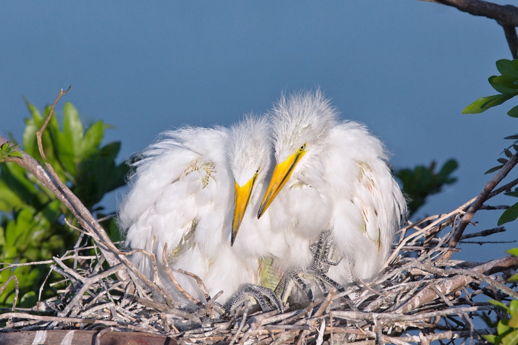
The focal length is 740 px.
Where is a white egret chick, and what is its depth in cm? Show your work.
Position in the image: (331, 189)
Opposite edges: (296, 94), (362, 278)
Size in the image = sqrt((362 - 296)^2 + (278 - 94)^2) = 195 px
Physical size ≈ 19.4 cm
Distance = focal length * physical size / size in the image = 740 * 19.4 / 195 = 73.6 cm
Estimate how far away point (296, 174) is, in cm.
72.4
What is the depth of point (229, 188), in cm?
72.7
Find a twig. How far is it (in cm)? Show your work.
Position in the image: (46, 123)
Opposite edges: (39, 153), (61, 89)
Size in the image = sqrt((61 - 39)^2 + (153 - 89)^2) = 68 px
Physical size ≈ 6.0 cm
Distance = focal length * physical size / size in the image = 740 * 6.0 / 68 = 65.3 cm
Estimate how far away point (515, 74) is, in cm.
62.1
